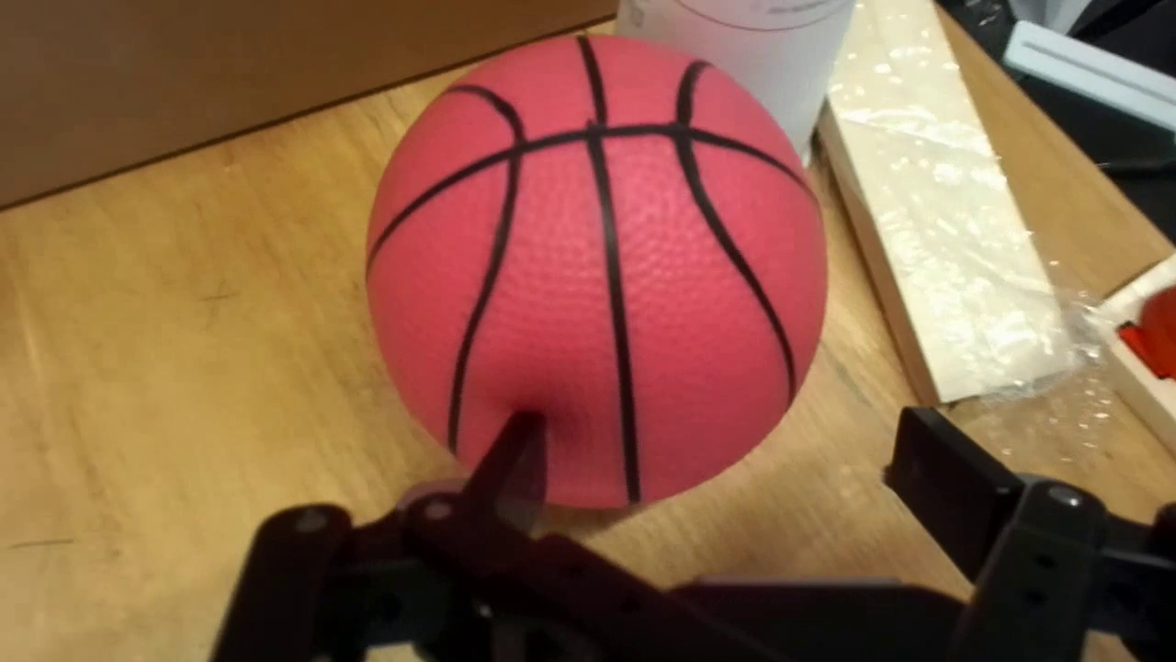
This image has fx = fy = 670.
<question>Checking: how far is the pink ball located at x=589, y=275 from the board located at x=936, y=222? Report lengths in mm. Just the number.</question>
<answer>157</answer>
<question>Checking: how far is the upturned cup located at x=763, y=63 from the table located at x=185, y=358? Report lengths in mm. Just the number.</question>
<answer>206</answer>
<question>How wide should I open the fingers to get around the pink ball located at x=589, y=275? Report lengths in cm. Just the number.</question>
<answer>10.6</answer>
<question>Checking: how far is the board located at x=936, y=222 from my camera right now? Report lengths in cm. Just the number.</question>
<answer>23.2</answer>
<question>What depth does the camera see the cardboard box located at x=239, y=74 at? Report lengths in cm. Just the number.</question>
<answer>23.2</answer>
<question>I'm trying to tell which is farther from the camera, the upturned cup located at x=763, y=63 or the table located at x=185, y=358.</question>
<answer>table</answer>
